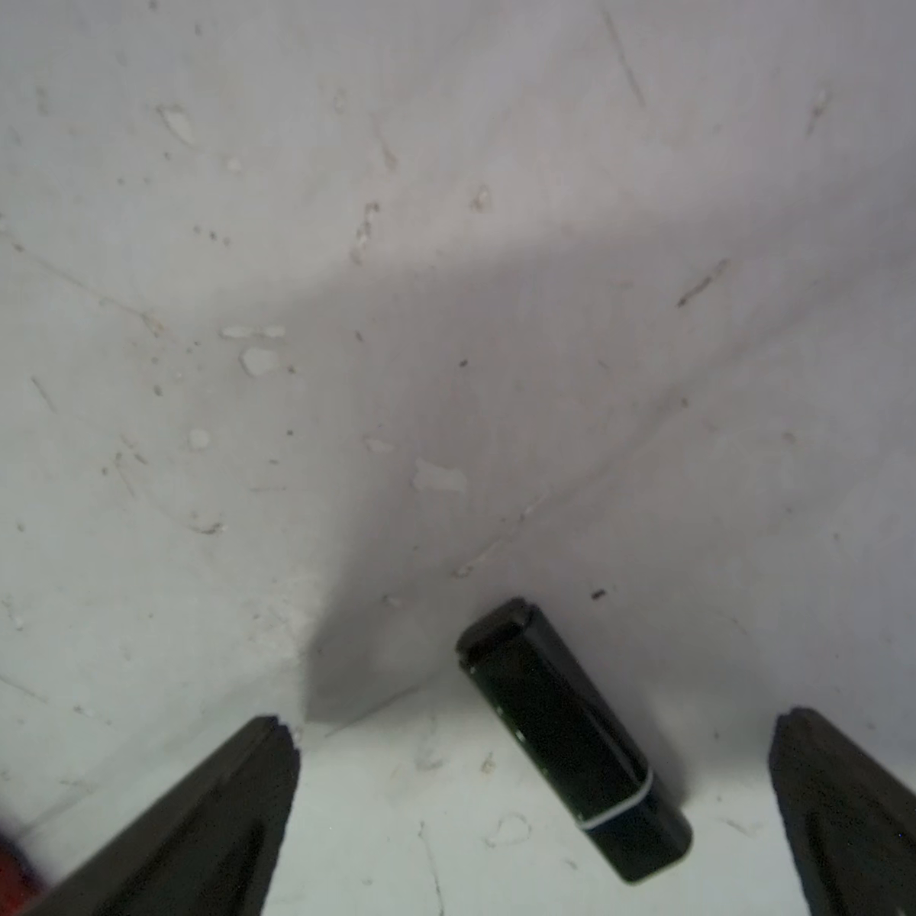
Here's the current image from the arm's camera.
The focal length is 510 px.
- sideways move to the black capped flash drive at pixel (573, 737): Right by 0.8 centimeters.
- the black capped flash drive at pixel (573, 737) above/below tool axis (wrist cam): Up by 0.3 centimeters.
